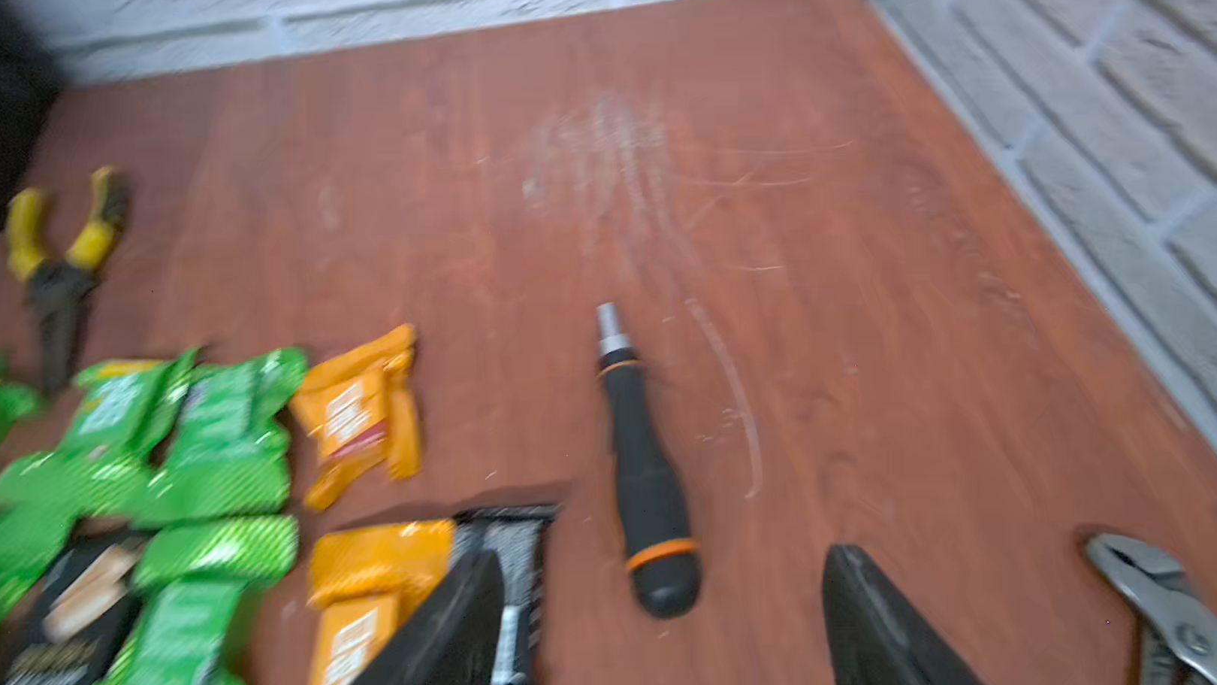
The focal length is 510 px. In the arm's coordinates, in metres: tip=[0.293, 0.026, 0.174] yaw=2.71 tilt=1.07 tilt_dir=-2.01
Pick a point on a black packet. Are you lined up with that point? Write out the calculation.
Black packet: pixel (506, 530)
Spot straight below the gripper: (669, 635)
Error right in the image: about -0.075 m
Error up in the image: about 0.036 m
Image right, in the arm's axes = (cos(yaw), sin(yaw)) = (cos(2.71), sin(2.71)) = (-0.908, 0.418)
Image up, in the arm's axes = (-sin(yaw), cos(yaw)) = (-0.418, -0.908)
Move = error right * image right + error up * image up = -0.075 * (-0.908, 0.418) + 0.036 * (-0.418, -0.908) = (0.053, -0.064) m
Goal = tip + move = (0.293, 0.026) + (0.053, -0.064) = (0.346, -0.038) m
Length of the move = sqrt(0.053^2 + (-0.064)^2) = 0.083 m
Lined up (within 0.02 m)? 0.083 >= 0.02, so no
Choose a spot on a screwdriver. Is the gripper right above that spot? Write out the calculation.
Screwdriver: pixel (662, 552)
Spot straight below the gripper: (669, 635)
Error right in the image: about -0.003 m
Error up in the image: about 0.026 m
Image right, in the arm's axes = (cos(yaw), sin(yaw)) = (cos(2.71), sin(2.71)) = (-0.908, 0.418)
Image up, in the arm's axes = (-sin(yaw), cos(yaw)) = (-0.418, -0.908)
Move = error right * image right + error up * image up = -0.003 * (-0.908, 0.418) + 0.026 * (-0.418, -0.908) = (-0.008, -0.025) m
Goal = tip + move = (0.293, 0.026) + (-0.008, -0.025) = (0.285, 0.001) m
Length of the move = sqrt((-0.008)^2 + (-0.025)^2) = 0.026 m
Lined up (within 0.02 m)? 0.026 >= 0.02, so no
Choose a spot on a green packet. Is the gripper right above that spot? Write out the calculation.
Green packet: pixel (226, 467)
Spot straight below the gripper: (669, 635)
Error right in the image: about -0.224 m
Error up in the image: about 0.063 m
Image right, in the arm's axes = (cos(yaw), sin(yaw)) = (cos(2.71), sin(2.71)) = (-0.908, 0.418)
Image up, in the arm's axes = (-sin(yaw), cos(yaw)) = (-0.418, -0.908)
Move = error right * image right + error up * image up = -0.224 * (-0.908, 0.418) + 0.063 * (-0.418, -0.908) = (0.177, -0.151) m
Goal = tip + move = (0.293, 0.026) + (0.177, -0.151) = (0.470, -0.125) m
Length of the move = sqrt(0.177^2 + (-0.151)^2) = 0.233 m
Lined up (within 0.02 m)? 0.233 >= 0.02, so no
